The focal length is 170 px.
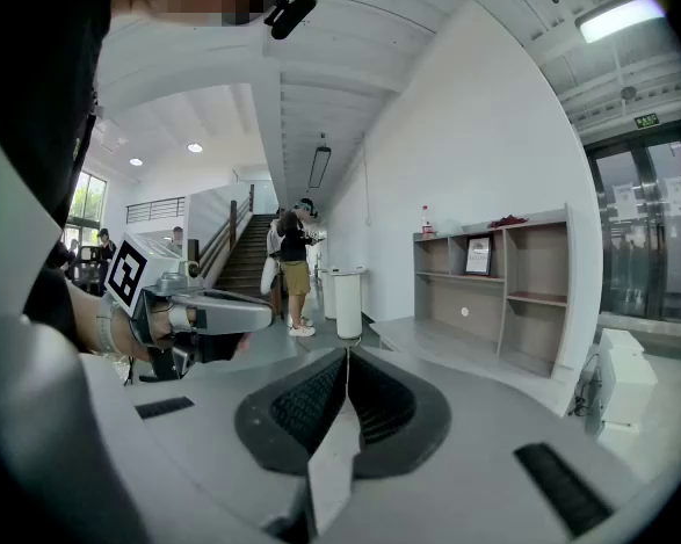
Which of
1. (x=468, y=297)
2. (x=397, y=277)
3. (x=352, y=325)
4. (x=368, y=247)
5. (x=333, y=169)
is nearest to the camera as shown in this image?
(x=468, y=297)

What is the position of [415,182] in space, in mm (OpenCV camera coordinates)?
(592, -702, 1213)

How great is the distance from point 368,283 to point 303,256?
3.008 feet

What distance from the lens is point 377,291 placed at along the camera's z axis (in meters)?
2.050

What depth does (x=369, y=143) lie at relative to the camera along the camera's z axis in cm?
191.4

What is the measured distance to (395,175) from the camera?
148.6 centimetres

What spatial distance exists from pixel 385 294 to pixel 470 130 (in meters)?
1.599

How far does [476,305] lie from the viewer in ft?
2.635

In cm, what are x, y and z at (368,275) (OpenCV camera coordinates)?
(36.9, 4.7, 229.4)

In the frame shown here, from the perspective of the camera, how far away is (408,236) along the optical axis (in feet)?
4.537

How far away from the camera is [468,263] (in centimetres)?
80.9

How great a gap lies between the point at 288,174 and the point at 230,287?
8.701ft

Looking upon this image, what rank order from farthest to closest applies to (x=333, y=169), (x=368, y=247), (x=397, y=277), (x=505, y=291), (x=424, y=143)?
(x=333, y=169) > (x=368, y=247) > (x=397, y=277) > (x=424, y=143) > (x=505, y=291)

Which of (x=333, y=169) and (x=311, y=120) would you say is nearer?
(x=311, y=120)

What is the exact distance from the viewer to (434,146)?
952 millimetres

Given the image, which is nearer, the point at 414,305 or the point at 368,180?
the point at 414,305

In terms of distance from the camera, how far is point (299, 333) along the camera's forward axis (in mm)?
2066

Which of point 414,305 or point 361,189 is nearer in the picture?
point 414,305

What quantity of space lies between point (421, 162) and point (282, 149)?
2160mm

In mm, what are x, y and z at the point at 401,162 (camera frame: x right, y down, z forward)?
(544, -970, 1345)

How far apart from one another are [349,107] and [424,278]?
2086 mm

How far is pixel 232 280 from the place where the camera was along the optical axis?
357.9 centimetres

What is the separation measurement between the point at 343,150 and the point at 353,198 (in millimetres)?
827
